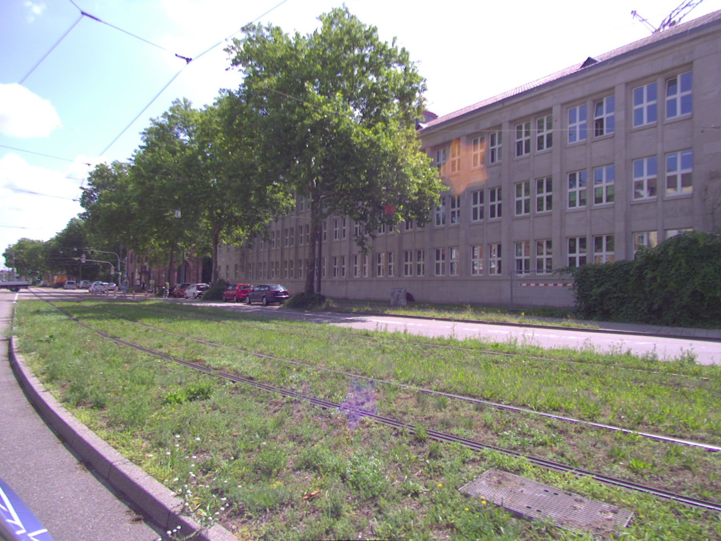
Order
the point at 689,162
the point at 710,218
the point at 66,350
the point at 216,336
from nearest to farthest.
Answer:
1. the point at 66,350
2. the point at 216,336
3. the point at 710,218
4. the point at 689,162

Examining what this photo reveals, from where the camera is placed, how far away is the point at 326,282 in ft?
141

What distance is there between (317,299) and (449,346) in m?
16.8

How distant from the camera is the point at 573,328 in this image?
49.3 feet

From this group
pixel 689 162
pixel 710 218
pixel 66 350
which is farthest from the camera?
pixel 689 162

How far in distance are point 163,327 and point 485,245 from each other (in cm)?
2131

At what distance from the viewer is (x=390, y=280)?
35.5m

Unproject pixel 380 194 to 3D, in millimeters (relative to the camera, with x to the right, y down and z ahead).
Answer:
(919, -3354, 20501)

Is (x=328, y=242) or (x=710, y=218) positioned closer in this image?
(x=710, y=218)

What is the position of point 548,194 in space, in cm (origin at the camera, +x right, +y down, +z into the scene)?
(1072, -425, 2571)

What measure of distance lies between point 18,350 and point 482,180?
2626cm

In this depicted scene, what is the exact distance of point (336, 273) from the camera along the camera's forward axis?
4256cm

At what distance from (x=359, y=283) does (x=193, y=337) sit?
92.8ft

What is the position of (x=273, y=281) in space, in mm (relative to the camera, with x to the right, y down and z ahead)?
(-10050, 1250, 51844)

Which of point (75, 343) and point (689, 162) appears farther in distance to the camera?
point (689, 162)

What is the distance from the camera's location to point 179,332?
11717mm

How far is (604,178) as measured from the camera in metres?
26.1

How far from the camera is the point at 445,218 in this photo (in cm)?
3372

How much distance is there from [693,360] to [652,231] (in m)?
14.2

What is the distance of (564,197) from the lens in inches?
975

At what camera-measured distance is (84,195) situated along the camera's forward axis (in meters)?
64.6

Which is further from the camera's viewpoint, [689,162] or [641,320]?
[689,162]

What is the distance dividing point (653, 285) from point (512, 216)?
38.9ft
